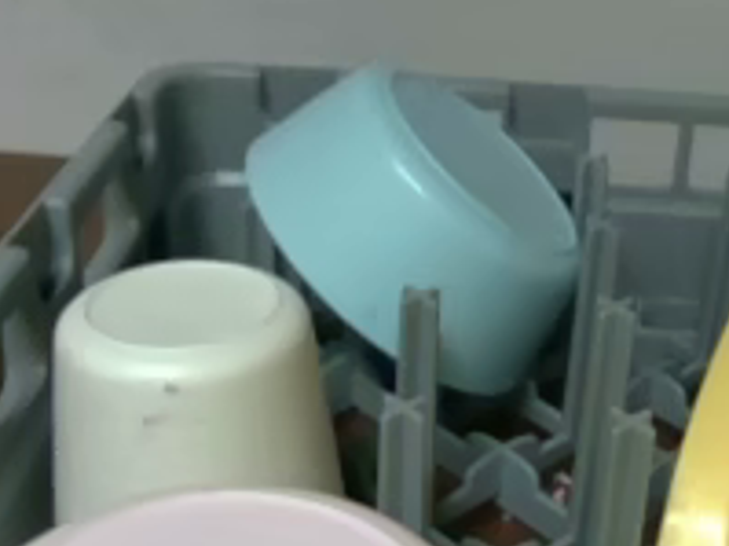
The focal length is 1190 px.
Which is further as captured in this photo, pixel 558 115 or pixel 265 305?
pixel 558 115

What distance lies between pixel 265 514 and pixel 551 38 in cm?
39.9

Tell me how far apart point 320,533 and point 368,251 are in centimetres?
13.4

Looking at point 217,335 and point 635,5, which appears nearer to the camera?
point 217,335

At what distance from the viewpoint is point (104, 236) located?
399 mm

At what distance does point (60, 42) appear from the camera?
24.37 inches

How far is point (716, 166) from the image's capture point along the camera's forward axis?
1.585 feet

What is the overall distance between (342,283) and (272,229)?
0.03 m

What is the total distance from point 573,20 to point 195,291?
0.34 metres

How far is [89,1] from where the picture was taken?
60.8 cm

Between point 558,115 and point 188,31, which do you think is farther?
point 188,31

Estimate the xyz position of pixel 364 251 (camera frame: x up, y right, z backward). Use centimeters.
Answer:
(0.6, 0.1, -35.0)

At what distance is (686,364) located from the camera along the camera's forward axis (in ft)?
1.44

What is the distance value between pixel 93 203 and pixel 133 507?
0.532ft

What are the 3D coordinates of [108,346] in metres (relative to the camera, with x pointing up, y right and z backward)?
(-0.016, -0.054, -0.268)

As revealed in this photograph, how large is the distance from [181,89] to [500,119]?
4.64 inches

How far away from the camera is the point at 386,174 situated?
0.35 meters

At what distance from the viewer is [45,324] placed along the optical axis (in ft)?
1.11

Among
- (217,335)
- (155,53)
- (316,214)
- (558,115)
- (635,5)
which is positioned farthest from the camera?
(155,53)

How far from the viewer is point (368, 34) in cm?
59.5

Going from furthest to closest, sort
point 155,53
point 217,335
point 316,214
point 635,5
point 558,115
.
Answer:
1. point 155,53
2. point 635,5
3. point 558,115
4. point 316,214
5. point 217,335

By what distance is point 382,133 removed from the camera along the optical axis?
35.9 centimetres

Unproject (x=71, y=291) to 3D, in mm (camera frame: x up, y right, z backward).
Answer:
(-6, -84, -363)
